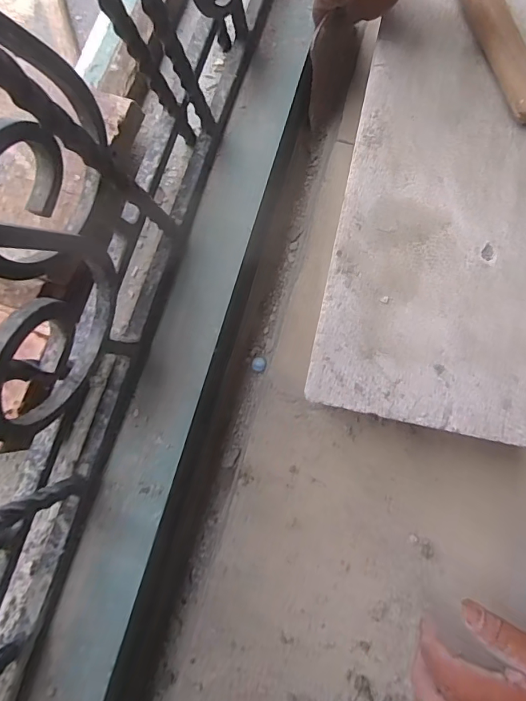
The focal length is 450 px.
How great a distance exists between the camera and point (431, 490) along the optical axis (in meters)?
0.47

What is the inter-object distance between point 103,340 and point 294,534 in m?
0.27

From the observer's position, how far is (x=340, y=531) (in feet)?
1.57

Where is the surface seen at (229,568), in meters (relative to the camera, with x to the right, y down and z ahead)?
(-0.024, 0.194, 0.495)

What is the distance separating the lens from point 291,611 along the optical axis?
18.80 inches

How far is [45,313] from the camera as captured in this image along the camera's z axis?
0.896 feet

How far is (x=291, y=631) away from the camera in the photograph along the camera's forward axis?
482mm

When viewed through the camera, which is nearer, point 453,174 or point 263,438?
point 453,174

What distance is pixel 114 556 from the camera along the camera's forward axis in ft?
1.38

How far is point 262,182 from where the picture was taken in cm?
41.6

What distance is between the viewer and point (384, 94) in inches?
15.10

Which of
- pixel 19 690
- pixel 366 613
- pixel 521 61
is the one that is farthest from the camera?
pixel 366 613

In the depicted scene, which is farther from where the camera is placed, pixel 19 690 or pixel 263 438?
pixel 263 438

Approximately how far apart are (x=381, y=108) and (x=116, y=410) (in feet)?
1.17

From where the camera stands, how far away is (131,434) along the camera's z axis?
1.374 ft

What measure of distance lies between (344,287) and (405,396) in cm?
10.3

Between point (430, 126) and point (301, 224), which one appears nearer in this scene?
point (430, 126)

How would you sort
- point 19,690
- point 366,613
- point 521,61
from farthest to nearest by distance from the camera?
point 366,613 > point 19,690 > point 521,61

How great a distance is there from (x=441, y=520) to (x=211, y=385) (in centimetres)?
26.4

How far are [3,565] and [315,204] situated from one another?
0.40m

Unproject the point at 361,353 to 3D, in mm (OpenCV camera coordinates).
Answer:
(86, -3, 384)

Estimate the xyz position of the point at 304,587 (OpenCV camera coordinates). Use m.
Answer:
(0.045, 0.207, 0.478)

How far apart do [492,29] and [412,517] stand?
0.47 metres
